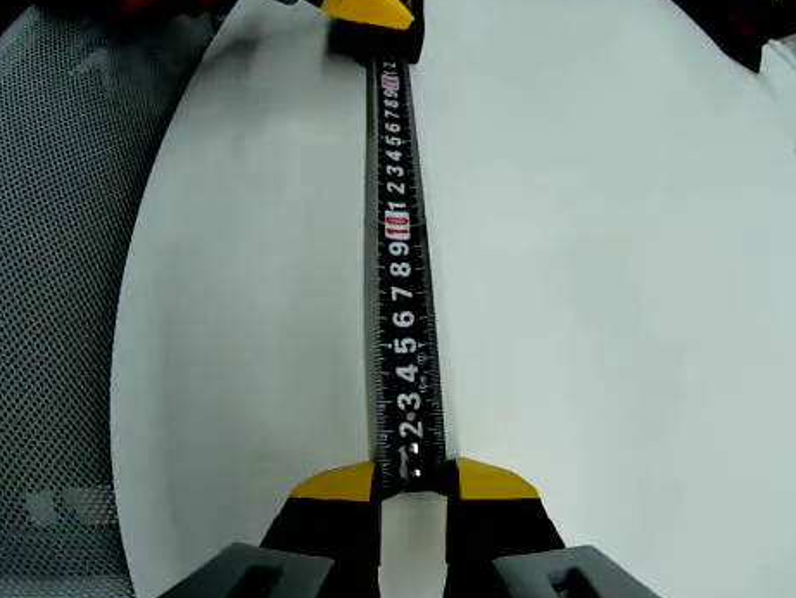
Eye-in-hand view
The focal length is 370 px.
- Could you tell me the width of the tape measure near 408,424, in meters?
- About 0.021 m.
